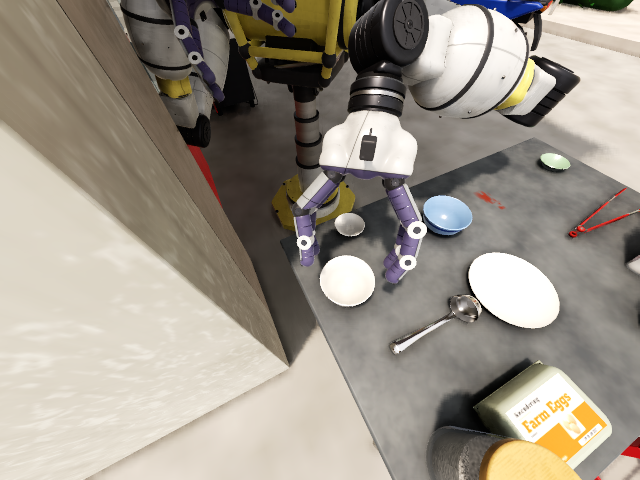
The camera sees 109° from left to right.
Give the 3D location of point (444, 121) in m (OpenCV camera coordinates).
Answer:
(1.215, -1.156, 2.257)

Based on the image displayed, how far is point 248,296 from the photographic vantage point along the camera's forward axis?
74.9cm

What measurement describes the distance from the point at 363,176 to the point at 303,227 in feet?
0.413

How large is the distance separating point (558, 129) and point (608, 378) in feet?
8.795

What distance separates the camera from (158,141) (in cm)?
45.1

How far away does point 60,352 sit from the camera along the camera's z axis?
0.298 meters

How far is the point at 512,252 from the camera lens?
0.574m

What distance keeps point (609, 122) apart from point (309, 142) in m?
2.946

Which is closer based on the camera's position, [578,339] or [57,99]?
[57,99]

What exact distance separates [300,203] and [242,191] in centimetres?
155.7

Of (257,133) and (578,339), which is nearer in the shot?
(578,339)

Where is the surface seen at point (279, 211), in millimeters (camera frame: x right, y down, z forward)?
(-279, -197, 1596)

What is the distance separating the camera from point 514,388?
367 millimetres

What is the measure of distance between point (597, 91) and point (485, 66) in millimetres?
3727

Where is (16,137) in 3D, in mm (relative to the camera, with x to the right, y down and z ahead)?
(-184, -62, 140)

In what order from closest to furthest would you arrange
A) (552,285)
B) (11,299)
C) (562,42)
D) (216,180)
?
1. (11,299)
2. (552,285)
3. (216,180)
4. (562,42)

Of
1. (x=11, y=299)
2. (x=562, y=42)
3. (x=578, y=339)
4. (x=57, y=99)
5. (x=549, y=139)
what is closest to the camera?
(x=57, y=99)

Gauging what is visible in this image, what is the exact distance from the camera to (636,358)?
0.435 m

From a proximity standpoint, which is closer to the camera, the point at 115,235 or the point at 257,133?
the point at 115,235

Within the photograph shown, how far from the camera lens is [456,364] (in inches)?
17.32

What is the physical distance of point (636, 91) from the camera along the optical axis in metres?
2.456

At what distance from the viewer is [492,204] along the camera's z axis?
26.25 inches

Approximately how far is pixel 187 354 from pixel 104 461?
82.6 centimetres
